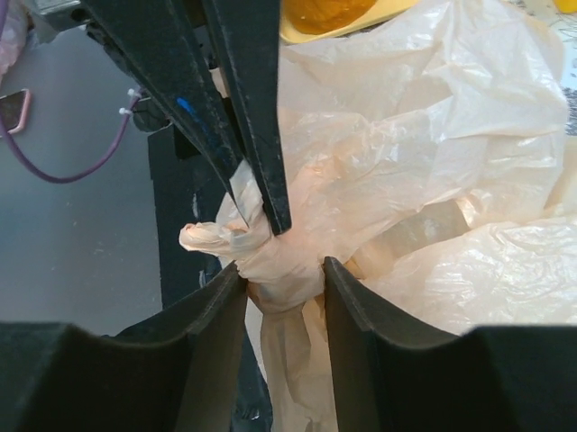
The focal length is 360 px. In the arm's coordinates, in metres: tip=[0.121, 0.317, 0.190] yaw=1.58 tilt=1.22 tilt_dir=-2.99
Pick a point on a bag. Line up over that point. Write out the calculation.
Bag: at (442, 144)
Where the gripper would land: (285, 265)
Error right in the image ≈ 0.068 m
Error up in the image ≈ 0.056 m
Image right, in the arm's axes = (cos(yaw), sin(yaw)) = (cos(1.58), sin(1.58)) = (-0.009, 1.000)
Image up, in the arm's axes = (-sin(yaw), cos(yaw)) = (-1.000, -0.009)
Move = error right * image right + error up * image up = 0.068 * (-0.009, 1.000) + 0.056 * (-1.000, -0.009) = (-0.057, 0.067) m
Target = tip + move = (0.121, 0.317) + (-0.057, 0.067) = (0.064, 0.384) m
Distance to move = sqrt((-0.057)^2 + 0.067^2) = 0.088 m
Already lined up (within 0.02 m)? 0.088 >= 0.02, so no
